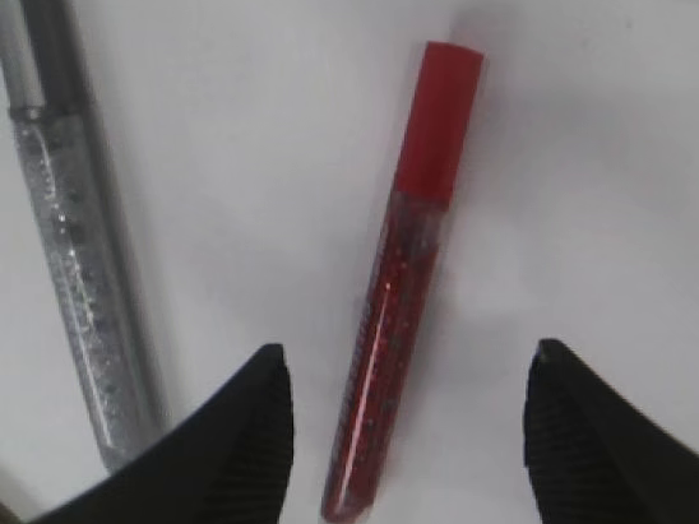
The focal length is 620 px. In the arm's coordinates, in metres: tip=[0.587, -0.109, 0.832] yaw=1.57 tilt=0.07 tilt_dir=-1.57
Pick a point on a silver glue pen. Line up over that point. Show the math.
Silver glue pen: pixel (49, 111)
Going straight down, the gripper lands at: (410, 290)
Gap right in the image ≈ -0.078 m
Gap up in the image ≈ 0.039 m
Image right, in the arm's axes = (cos(yaw), sin(yaw)) = (cos(1.57), sin(1.57)) = (0.001, 1.000)
Image up, in the arm's axes = (-sin(yaw), cos(yaw)) = (-1.000, 0.001)
Move = gap right × image right + gap up × image up = -0.078 × (0.001, 1.000) + 0.039 × (-1.000, 0.001) = (-0.039, -0.078) m
New position = tip + move = (0.587, -0.109) + (-0.039, -0.078) = (0.548, -0.187) m
Length of the move = √((-0.039)² + (-0.078)²) = 0.087 m
Lined up before moving (within 0.02 m)? 0.087 ≥ 0.02, so no
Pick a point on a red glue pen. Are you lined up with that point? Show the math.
Red glue pen: pixel (449, 74)
Going straight down, the gripper lands at: (410, 290)
Gap right in the image ≈ 0.008 m
Gap up in the image ≈ 0.049 m
Image right, in the arm's axes = (cos(yaw), sin(yaw)) = (cos(1.57), sin(1.57)) = (0.001, 1.000)
Image up, in the arm's axes = (-sin(yaw), cos(yaw)) = (-1.000, 0.001)
Move = gap right × image right + gap up × image up = 0.008 × (0.001, 1.000) + 0.049 × (-1.000, 0.001) = (-0.049, 0.008) m
New position = tip + move = (0.587, -0.109) + (-0.049, 0.008) = (0.538, -0.101) m
Length of the move = √((-0.049)² + 0.008²) = 0.050 m
Lined up (within 0.02 m)? 0.050 ≥ 0.02, so no
